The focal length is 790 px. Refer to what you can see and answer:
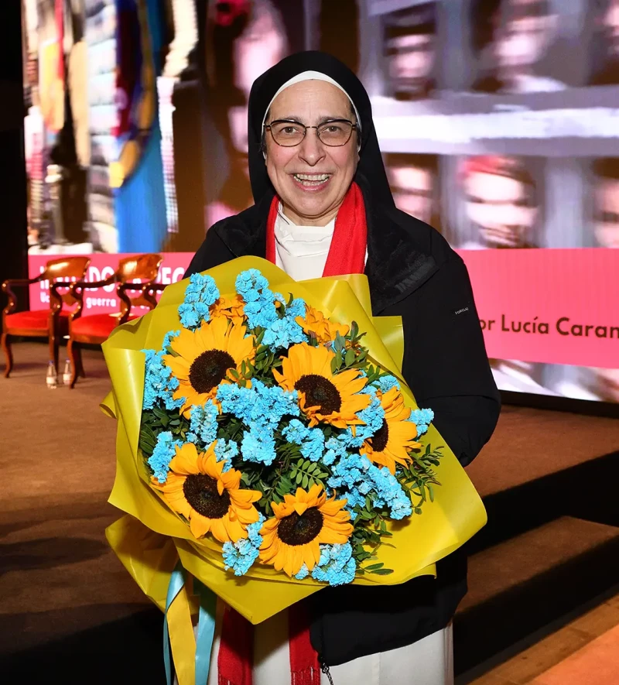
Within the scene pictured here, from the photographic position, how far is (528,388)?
18.5 ft

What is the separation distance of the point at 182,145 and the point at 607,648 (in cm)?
639

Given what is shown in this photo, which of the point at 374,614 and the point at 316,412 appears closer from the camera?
the point at 316,412

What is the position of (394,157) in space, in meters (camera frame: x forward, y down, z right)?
(5.96, -1.39, 0.64)

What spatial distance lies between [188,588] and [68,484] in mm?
2752

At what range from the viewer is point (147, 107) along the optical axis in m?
8.16

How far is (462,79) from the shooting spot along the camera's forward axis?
5562mm

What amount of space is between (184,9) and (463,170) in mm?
3587

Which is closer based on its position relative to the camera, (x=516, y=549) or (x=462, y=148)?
(x=516, y=549)

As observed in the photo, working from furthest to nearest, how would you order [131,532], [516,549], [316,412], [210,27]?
1. [210,27]
2. [516,549]
3. [131,532]
4. [316,412]

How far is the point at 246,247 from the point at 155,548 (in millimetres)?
539

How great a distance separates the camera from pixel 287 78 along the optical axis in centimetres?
132

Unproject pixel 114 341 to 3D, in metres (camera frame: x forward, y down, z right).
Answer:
(0.99, 0.00, -0.25)

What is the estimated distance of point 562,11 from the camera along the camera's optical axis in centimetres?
501

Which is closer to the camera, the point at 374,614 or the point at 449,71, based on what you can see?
the point at 374,614

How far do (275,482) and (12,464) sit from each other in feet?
12.4

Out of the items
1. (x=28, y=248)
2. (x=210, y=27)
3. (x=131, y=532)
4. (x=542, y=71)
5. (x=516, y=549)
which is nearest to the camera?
(x=131, y=532)

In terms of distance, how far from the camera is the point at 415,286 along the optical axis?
1.27 metres

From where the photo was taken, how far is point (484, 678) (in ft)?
8.04

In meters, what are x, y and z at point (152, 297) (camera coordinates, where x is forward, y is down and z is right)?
(6.88, -0.39, -1.37)

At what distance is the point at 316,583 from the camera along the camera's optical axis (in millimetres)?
946

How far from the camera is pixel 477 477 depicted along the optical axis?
3.82 metres

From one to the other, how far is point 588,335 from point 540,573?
2.44 meters
